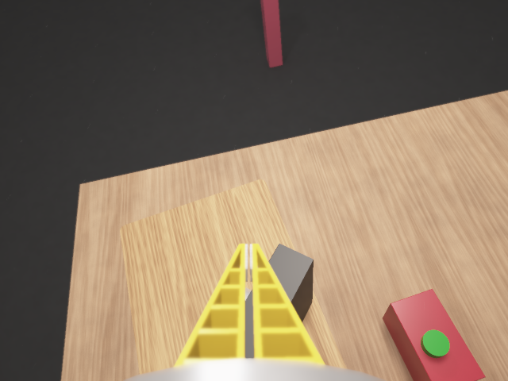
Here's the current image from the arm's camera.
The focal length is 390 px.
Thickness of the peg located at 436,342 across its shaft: 2.2 centimetres
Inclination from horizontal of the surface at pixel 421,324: 0 deg
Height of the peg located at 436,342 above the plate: 0.9 centimetres
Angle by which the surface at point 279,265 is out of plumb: 90 deg
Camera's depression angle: 55 deg
